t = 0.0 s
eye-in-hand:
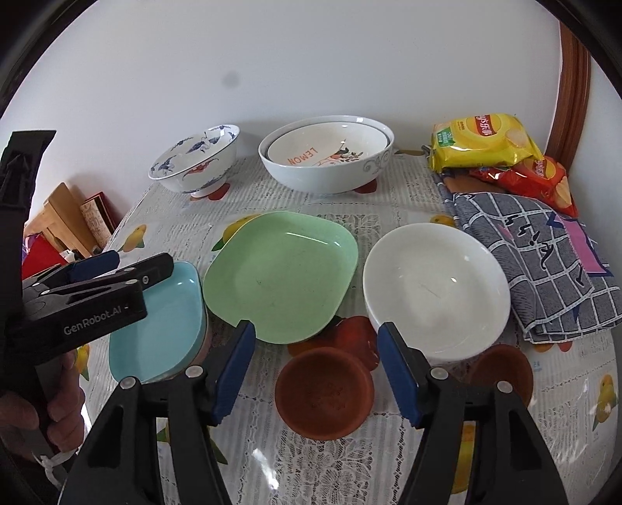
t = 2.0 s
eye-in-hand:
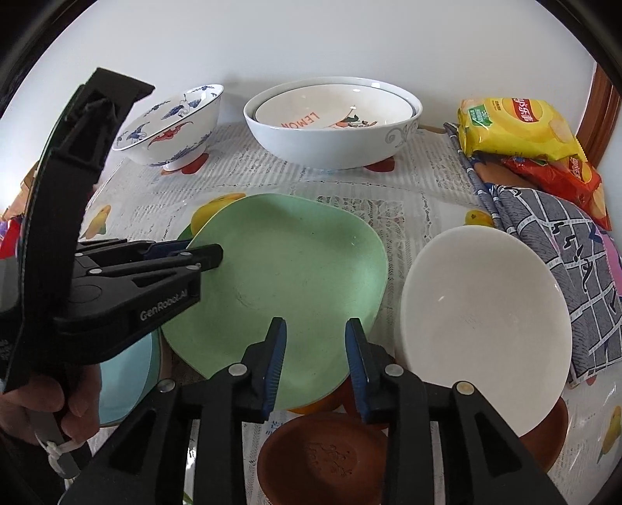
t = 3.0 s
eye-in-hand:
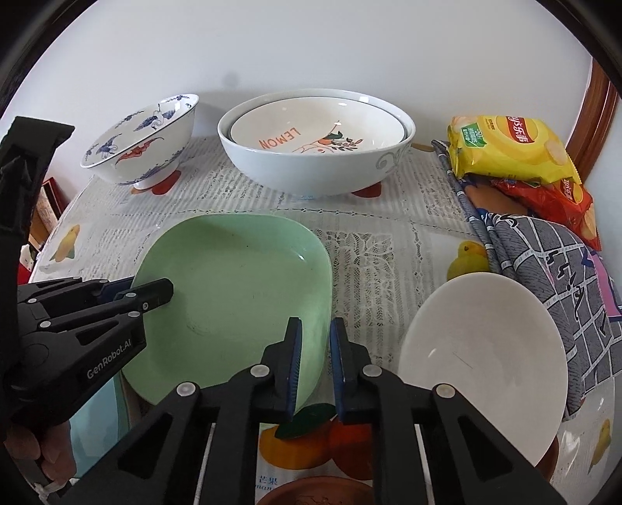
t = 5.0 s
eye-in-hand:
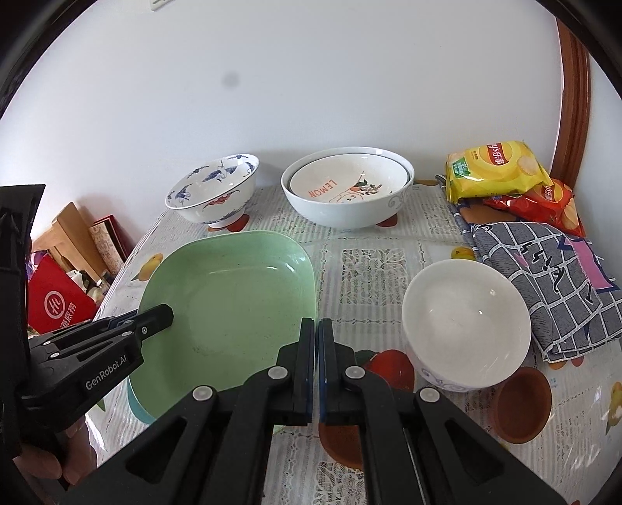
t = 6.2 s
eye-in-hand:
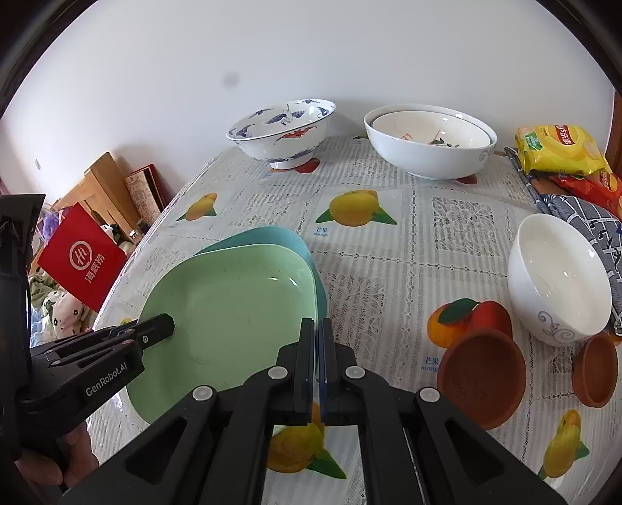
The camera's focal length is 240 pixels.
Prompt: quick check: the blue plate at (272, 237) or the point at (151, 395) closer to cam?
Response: the point at (151, 395)

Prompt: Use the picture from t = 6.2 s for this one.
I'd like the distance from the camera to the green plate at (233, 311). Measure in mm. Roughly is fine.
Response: approx. 178 mm

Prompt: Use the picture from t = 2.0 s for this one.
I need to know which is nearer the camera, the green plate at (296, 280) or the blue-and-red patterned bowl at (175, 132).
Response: the green plate

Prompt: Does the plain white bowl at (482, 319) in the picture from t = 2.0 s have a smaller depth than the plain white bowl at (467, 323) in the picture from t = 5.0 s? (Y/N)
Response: Y

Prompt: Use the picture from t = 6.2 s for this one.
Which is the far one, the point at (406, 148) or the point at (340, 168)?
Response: the point at (340, 168)

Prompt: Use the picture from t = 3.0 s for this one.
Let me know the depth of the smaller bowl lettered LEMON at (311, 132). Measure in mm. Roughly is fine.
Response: approx. 273 mm

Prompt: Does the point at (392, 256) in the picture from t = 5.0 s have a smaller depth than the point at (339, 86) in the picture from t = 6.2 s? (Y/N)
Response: Y

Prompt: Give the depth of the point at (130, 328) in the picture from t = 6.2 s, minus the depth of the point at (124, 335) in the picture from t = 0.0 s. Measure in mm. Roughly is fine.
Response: -81 mm

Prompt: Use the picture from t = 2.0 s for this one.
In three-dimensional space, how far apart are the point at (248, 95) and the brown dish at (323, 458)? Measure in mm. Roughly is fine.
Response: approx. 456 mm

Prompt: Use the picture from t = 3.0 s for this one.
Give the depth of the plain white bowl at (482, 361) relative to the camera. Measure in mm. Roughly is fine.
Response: approx. 136 mm

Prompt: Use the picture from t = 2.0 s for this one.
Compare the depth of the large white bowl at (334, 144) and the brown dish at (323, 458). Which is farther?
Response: the large white bowl

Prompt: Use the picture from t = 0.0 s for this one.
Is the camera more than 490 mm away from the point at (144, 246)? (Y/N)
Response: N

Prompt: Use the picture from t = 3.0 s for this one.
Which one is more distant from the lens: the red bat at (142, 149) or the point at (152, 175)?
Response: the point at (152, 175)

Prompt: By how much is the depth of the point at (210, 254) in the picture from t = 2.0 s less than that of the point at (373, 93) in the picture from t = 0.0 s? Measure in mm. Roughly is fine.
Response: 173 mm

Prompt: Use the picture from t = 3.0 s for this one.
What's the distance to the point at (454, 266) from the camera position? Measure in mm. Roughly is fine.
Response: approx. 179 mm

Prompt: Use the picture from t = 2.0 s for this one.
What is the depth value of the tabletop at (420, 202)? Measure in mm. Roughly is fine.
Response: approx. 202 mm

